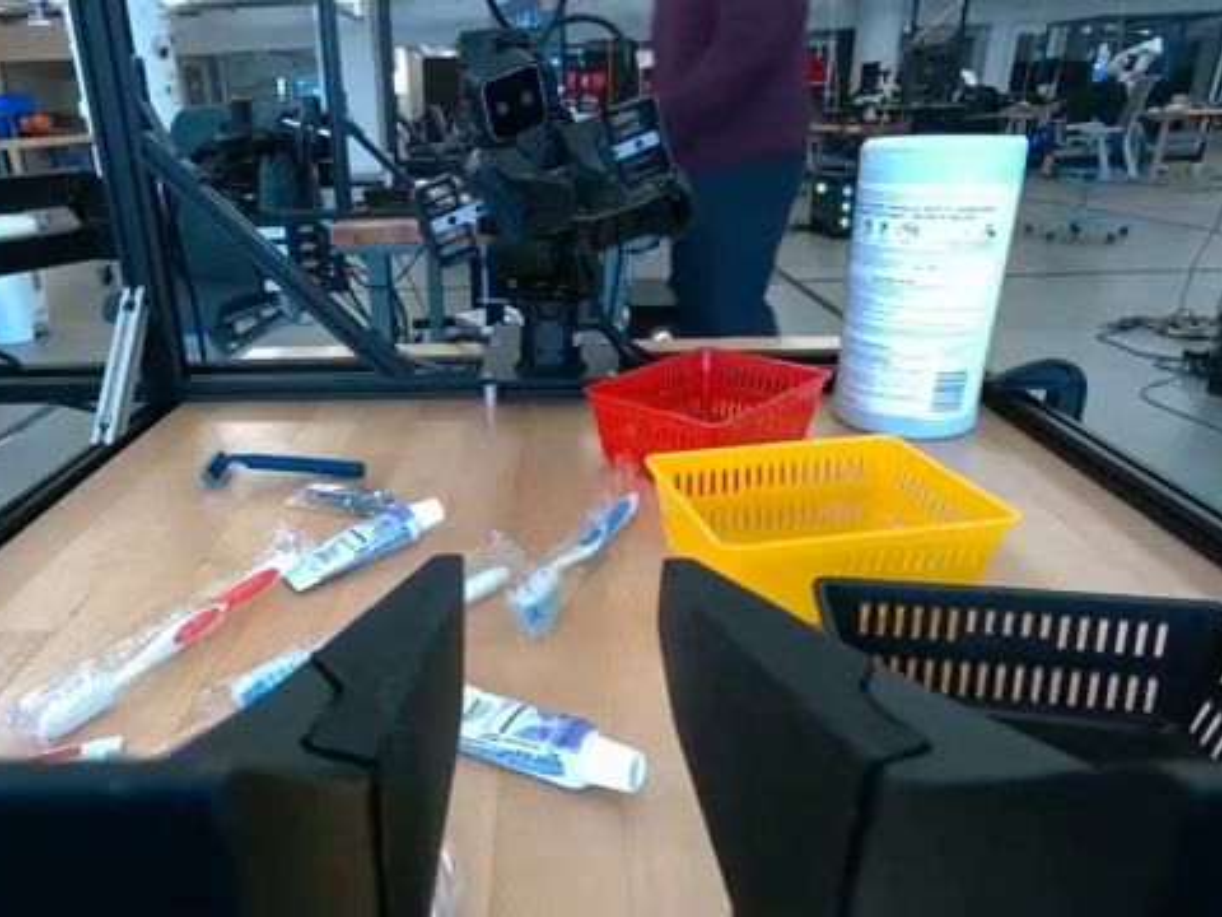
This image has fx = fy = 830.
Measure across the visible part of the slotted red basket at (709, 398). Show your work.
Actual size ≈ 16.9 cm
Opposite edges: (596, 427), (825, 378)
Apparent size = √((825 - 596)² + (427 - 378)²) = 234 px
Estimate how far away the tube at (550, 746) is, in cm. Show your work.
Actual size ≈ 2.4 cm
Opposite edges: (541, 778), (559, 717)
Apparent size = √((559 - 541)² + (778 - 717)²) = 64 px
Distance from the camera = focal length · actual size / apparent size = 830 · 2.4 / 64 = 31.1 cm
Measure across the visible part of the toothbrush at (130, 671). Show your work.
Actual size ≈ 14.5 cm
Opposite edges: (40, 730), (282, 574)
Apparent size = √((282 - 40)² + (730 - 574)²) = 288 px
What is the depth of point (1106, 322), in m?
3.548
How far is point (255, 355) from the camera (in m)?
0.846
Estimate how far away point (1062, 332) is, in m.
3.435
